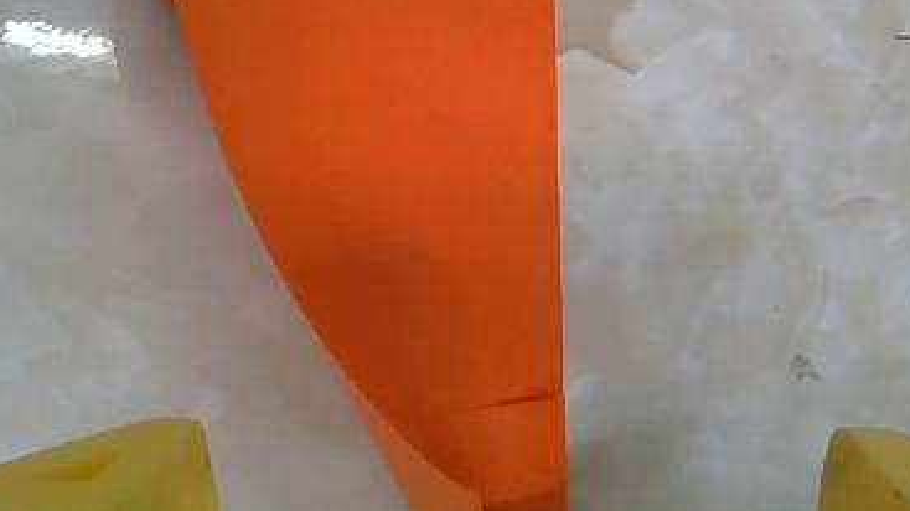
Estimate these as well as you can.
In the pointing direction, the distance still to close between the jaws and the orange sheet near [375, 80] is 10.2cm.
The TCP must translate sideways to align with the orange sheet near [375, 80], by 2.8cm to the left.
